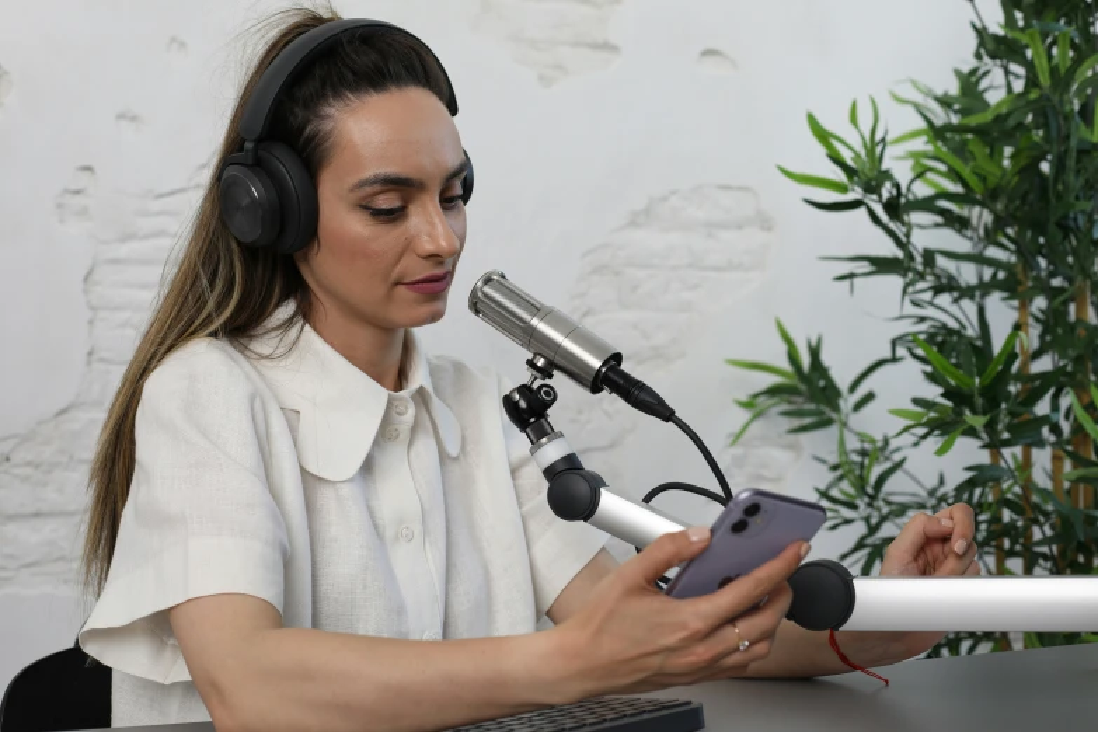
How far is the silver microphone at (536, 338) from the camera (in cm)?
104.5
